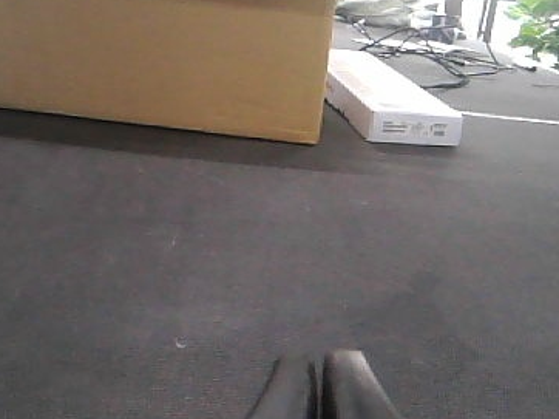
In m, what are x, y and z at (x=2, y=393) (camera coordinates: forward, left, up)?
(0.425, 0.150, -0.100)

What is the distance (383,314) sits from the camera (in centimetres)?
55.6

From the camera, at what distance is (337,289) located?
59.1 centimetres

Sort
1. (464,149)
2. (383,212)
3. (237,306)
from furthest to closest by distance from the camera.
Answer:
(464,149)
(383,212)
(237,306)

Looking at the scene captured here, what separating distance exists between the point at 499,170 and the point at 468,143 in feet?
0.45

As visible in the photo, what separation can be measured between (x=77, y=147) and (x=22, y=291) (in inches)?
14.54

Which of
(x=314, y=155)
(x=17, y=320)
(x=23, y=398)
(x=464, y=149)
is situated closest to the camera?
(x=23, y=398)

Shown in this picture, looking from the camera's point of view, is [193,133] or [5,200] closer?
[5,200]

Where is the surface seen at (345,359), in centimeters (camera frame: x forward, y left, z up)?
(11.1, -1.0, -2.2)

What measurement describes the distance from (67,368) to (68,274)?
13.1 cm

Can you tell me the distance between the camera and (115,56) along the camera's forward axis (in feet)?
3.15

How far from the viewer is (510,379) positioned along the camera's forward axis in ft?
1.60

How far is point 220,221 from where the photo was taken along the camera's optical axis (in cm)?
70.8

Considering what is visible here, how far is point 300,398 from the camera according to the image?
102 millimetres

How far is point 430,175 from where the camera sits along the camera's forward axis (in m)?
0.93

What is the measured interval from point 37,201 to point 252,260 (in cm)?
21.8

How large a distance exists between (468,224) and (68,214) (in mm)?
387

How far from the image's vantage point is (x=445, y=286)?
617mm

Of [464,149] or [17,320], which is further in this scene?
[464,149]

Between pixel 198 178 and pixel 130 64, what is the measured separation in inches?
8.91

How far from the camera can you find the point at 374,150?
3.329 feet

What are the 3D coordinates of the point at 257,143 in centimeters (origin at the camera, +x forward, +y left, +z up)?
(98.4, 2.8, 8.5)

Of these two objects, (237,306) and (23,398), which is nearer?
(23,398)
